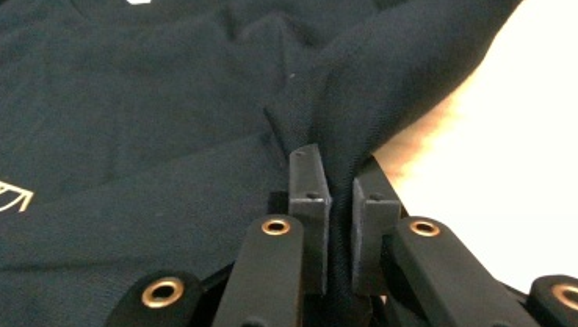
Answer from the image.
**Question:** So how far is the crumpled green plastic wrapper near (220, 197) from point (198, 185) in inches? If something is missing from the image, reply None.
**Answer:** None

**Question:** Give a pixel on the T-shirt, and its distance along the optical axis in inches. If something is missing from the image, reply None.
**Answer:** (157, 129), 6.3 inches

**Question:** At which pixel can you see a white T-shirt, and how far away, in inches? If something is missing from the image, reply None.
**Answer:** None

